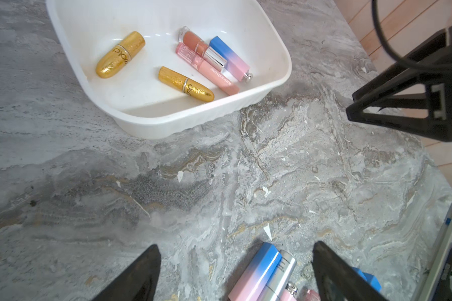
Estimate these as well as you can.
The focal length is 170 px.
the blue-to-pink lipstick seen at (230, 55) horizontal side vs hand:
Left.
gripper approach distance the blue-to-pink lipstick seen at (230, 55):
23.2 centimeters.
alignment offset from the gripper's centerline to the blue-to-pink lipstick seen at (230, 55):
Left by 1.0 centimeters and up by 9.6 centimeters.
